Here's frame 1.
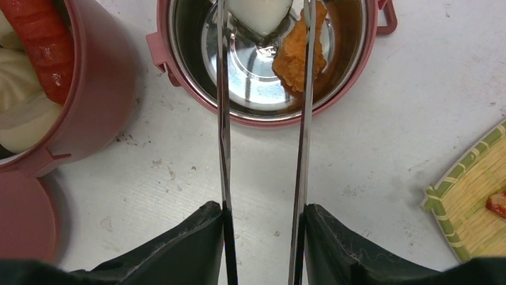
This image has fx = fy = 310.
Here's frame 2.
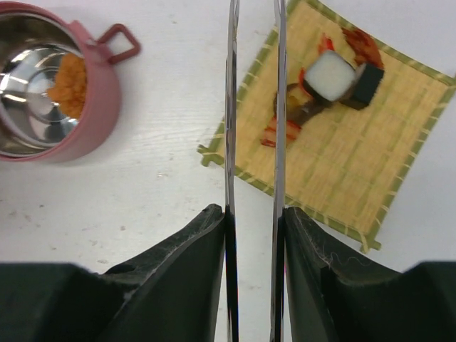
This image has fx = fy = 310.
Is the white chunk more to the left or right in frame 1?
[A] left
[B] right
A
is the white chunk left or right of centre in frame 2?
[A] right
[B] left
A
